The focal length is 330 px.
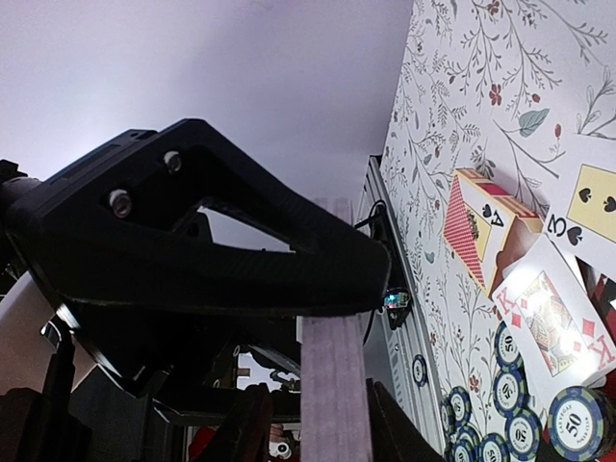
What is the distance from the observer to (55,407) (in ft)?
0.21

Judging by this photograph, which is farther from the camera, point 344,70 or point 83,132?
point 83,132

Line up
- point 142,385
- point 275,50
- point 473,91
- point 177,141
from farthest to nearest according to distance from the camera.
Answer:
point 275,50 → point 473,91 → point 142,385 → point 177,141

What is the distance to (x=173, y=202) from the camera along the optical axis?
87 millimetres

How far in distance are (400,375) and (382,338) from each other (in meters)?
0.10

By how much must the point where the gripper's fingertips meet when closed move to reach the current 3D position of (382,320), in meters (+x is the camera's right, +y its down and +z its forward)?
(0.116, 0.094, 0.414)

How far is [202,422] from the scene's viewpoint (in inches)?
4.33

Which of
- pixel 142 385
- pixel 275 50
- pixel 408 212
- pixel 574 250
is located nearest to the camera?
pixel 142 385

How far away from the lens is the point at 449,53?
0.28 metres

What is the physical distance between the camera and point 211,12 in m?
0.40

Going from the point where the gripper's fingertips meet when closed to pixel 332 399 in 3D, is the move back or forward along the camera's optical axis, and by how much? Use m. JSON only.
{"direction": "back", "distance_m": 0.039}

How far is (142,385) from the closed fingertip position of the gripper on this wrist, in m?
0.07

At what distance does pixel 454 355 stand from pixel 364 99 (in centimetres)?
42.1

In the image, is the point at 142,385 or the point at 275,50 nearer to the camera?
the point at 142,385

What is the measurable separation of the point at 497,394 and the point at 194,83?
0.57 m

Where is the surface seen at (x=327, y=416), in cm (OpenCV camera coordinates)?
(0.3, 3.3, 5.2)

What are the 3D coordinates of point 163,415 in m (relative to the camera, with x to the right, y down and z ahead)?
(-0.060, 0.076, 0.111)

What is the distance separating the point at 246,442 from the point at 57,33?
0.64 m

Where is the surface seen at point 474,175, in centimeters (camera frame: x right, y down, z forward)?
(13.2, -4.3, 23.7)

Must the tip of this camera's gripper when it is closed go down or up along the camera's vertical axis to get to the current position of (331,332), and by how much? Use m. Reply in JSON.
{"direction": "up", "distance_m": 0.031}

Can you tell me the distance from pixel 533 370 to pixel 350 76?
1.564 ft

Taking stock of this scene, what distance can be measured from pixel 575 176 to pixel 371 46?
408 millimetres

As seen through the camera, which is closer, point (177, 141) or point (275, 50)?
point (177, 141)

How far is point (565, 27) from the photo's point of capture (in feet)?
0.42

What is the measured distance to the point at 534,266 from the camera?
16.4 centimetres

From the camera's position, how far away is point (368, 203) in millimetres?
622

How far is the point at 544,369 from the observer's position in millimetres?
148
